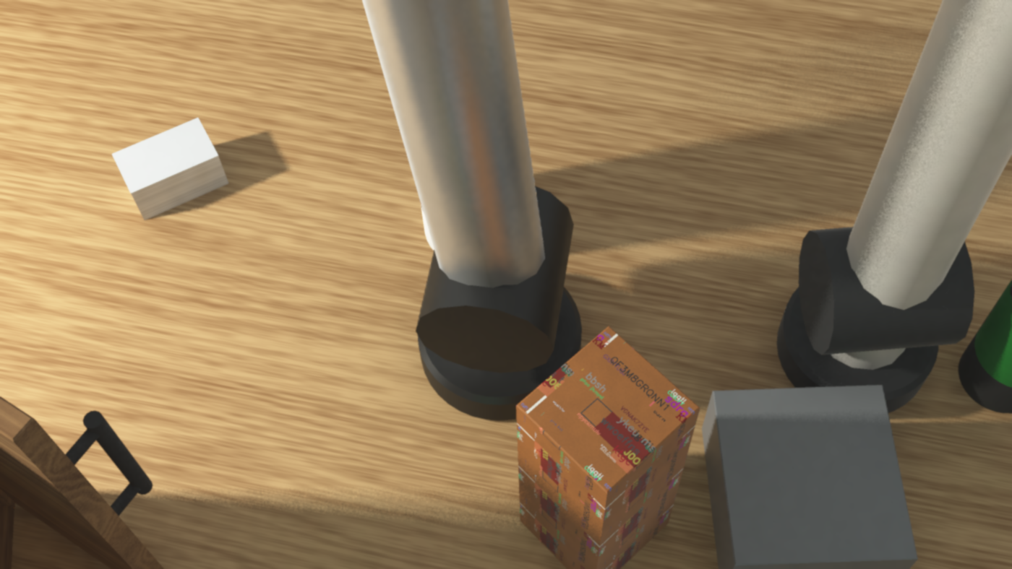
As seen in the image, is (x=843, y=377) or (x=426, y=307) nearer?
(x=426, y=307)

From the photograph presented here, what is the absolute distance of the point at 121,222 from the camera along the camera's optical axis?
0.982m

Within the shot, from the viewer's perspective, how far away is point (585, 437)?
0.673 m

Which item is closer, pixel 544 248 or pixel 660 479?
pixel 660 479

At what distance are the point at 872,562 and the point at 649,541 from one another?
0.490ft

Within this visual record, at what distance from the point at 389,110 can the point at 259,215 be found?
5.65 inches

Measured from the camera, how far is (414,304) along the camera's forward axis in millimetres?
938

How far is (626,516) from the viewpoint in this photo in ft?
2.400

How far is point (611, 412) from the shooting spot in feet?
2.231

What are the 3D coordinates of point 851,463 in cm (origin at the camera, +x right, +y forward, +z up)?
(22.4, 79.7, -11.6)

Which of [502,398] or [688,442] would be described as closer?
[688,442]

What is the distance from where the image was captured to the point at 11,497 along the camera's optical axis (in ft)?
2.759

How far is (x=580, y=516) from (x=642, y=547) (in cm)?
13.0

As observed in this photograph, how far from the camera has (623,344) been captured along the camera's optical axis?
701 millimetres

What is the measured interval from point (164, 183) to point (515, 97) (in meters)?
0.414

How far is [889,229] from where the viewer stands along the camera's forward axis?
729 millimetres

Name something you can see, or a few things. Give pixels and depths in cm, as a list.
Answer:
- box (601, 454): 66.8 cm

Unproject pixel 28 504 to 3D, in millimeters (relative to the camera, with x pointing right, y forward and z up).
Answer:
(-312, 804, -144)
